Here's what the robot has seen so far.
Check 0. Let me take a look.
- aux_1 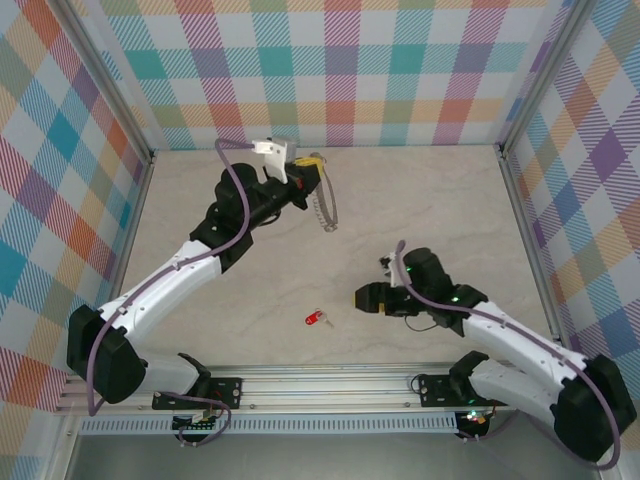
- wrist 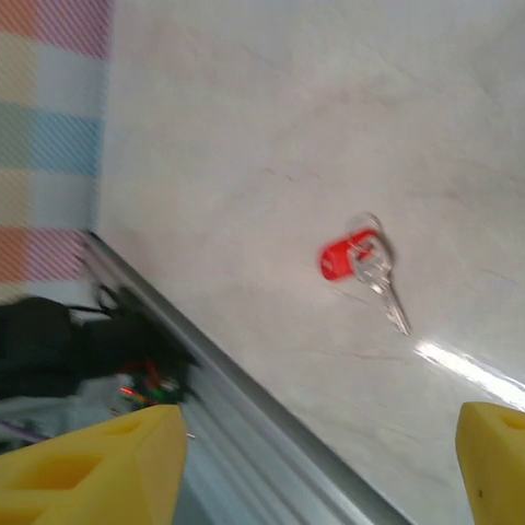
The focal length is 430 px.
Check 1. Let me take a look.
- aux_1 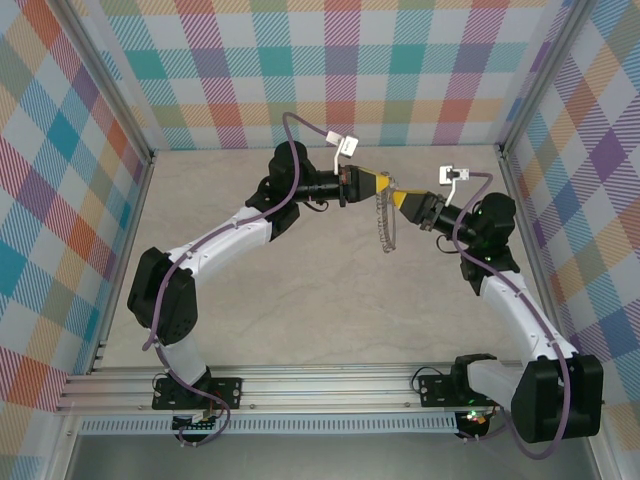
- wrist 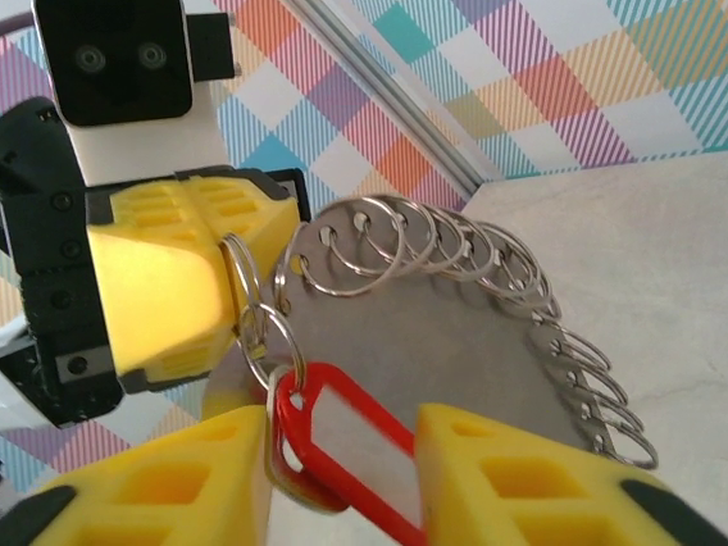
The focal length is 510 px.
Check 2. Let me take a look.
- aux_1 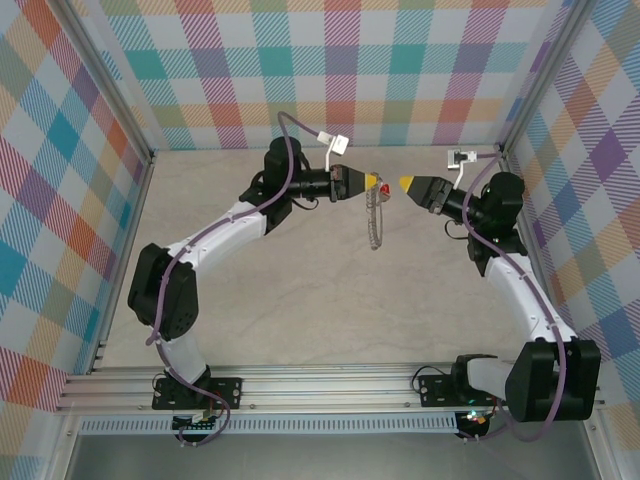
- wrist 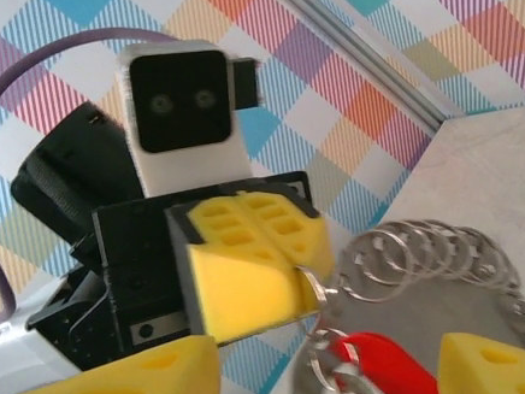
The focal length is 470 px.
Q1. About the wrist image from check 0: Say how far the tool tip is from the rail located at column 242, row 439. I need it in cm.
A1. Something like 25.8cm.

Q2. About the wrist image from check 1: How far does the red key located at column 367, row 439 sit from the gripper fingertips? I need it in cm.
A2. Roughly 0.7cm.

